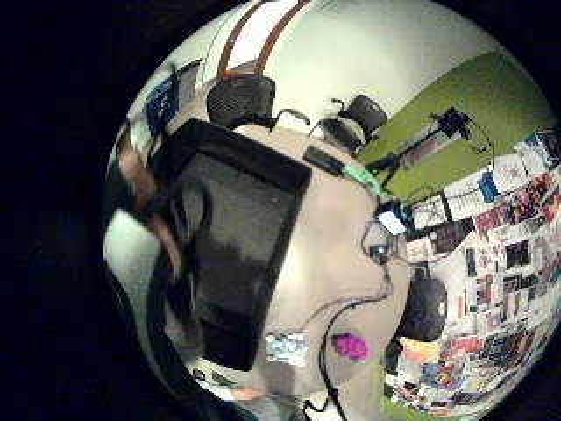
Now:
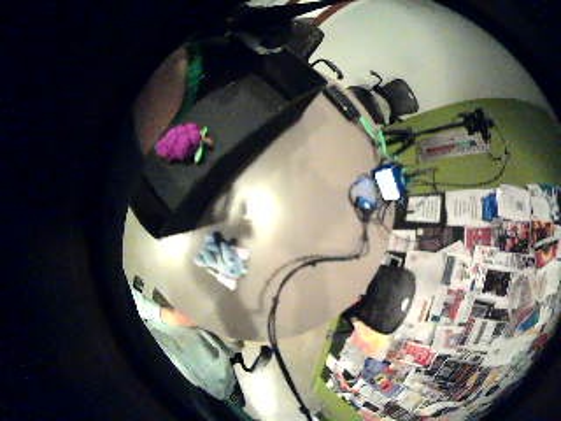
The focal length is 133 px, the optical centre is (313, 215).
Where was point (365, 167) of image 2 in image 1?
[367, 214]
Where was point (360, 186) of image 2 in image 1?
[369, 236]
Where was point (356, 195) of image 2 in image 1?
[369, 245]
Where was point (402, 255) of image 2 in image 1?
[424, 263]
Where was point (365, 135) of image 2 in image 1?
[355, 182]
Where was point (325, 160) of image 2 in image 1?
[334, 229]
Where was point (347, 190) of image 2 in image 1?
[360, 244]
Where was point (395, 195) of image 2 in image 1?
[402, 229]
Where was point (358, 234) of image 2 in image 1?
[381, 276]
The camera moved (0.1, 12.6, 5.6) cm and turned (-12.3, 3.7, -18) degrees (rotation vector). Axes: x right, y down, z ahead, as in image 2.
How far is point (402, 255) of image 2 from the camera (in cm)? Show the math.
Same point in image 1: (424, 263)
Lens distortion: too large to triangulate
Estimated depth ≈ 95.0 cm
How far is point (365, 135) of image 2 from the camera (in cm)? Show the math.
Same point in image 1: (355, 182)
Lens distortion: too large to triangulate
Estimated depth ≈ 46.7 cm
